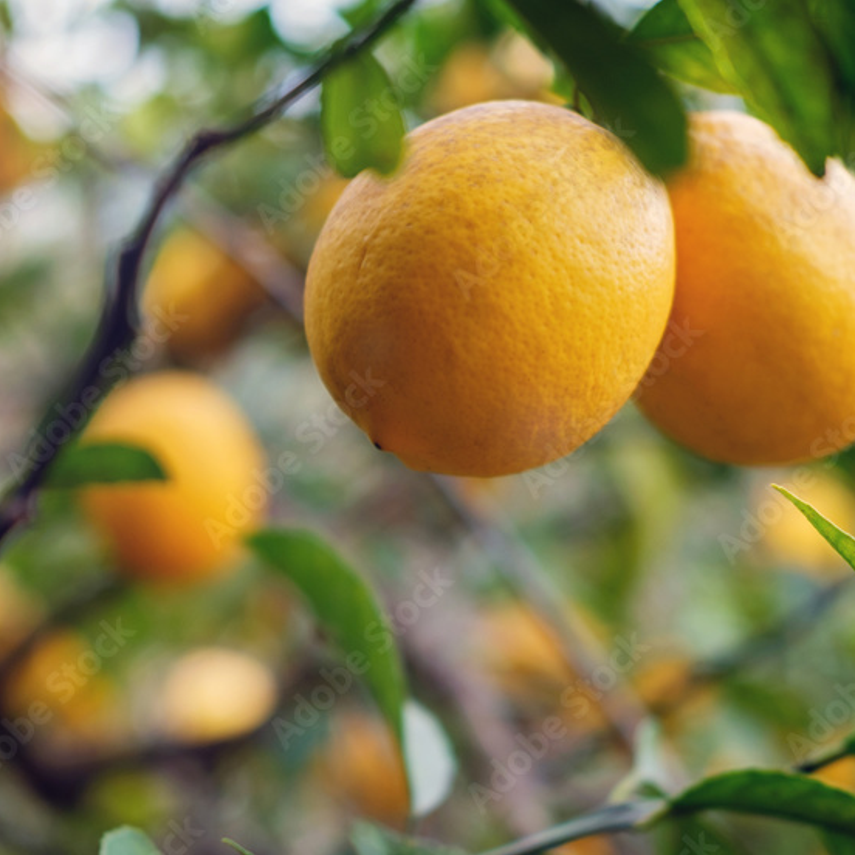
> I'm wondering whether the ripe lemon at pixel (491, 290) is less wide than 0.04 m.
Nope
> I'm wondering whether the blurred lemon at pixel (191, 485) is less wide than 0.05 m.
Nope
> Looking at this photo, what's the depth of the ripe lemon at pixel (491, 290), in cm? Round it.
Looks like 25 cm.
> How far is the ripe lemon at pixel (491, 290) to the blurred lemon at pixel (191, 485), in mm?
They're about 294 mm apart.
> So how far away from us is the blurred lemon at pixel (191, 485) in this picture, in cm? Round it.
Roughly 52 cm.
